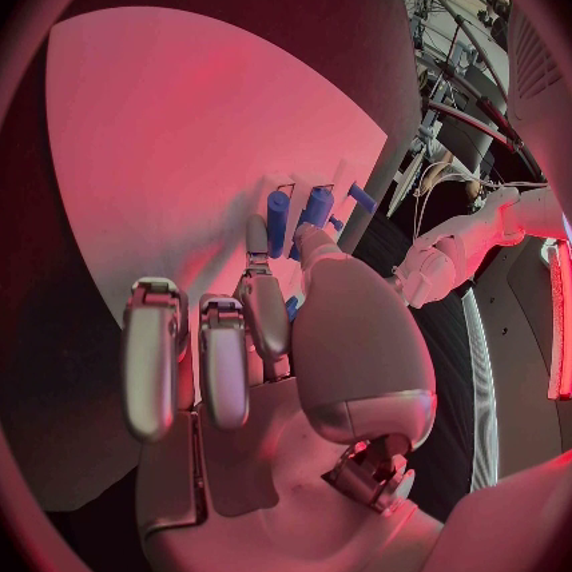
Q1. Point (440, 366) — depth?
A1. Approx. 116.8 cm.

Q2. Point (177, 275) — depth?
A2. Approx. 10.4 cm.

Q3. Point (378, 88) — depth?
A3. Approx. 14.5 cm.

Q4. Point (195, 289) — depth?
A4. Approx. 12.5 cm.

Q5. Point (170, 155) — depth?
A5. Approx. 6.2 cm.

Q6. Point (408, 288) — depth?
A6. Approx. 30.0 cm.

